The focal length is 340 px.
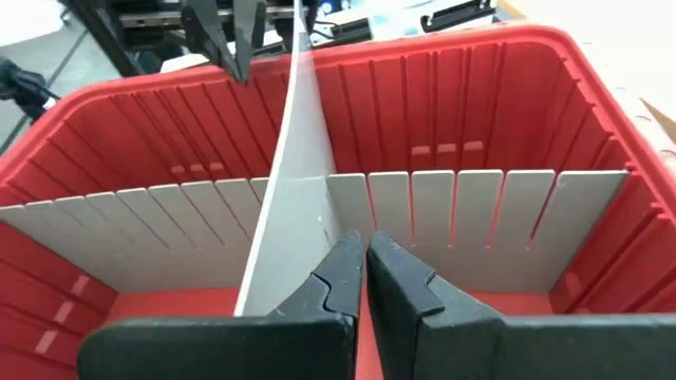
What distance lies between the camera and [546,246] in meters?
0.281

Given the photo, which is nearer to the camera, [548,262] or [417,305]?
[417,305]

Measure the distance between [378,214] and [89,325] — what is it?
366 mm

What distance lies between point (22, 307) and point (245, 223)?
0.799 ft

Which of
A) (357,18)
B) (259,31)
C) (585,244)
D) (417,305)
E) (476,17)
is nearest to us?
(417,305)

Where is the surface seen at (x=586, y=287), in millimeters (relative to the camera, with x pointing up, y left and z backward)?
(-79, -198, -268)

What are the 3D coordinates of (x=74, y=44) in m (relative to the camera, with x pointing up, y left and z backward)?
(1.290, 2.362, -3.074)

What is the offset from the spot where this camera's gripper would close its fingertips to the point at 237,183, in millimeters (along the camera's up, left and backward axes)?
(22, 91, -171)

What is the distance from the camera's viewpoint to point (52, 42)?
10.778 feet

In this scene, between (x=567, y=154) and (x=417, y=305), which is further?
(x=567, y=154)

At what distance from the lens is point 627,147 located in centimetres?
22.1

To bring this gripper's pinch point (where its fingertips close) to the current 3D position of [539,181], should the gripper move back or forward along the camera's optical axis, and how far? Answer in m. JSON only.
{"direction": "forward", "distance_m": 0.123}

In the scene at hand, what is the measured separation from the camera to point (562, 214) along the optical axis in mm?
251

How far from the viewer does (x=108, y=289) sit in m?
0.422

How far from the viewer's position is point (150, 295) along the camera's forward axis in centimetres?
42.4

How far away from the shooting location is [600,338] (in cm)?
3.5

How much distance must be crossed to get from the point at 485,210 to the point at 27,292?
0.440 meters

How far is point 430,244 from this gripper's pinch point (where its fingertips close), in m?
0.214

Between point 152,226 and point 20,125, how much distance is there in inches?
116.13

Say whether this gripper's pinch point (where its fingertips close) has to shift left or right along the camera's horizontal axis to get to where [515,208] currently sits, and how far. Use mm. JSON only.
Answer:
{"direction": "right", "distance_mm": 124}

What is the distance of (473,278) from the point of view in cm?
33.8

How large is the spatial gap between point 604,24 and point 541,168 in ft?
1.347

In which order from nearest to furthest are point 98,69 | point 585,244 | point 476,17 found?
point 585,244
point 476,17
point 98,69

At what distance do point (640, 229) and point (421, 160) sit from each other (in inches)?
9.30

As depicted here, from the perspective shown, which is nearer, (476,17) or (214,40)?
(214,40)

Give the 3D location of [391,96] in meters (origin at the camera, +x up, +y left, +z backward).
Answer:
(0.098, -0.060, -0.371)

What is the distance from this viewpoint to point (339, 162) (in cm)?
42.8
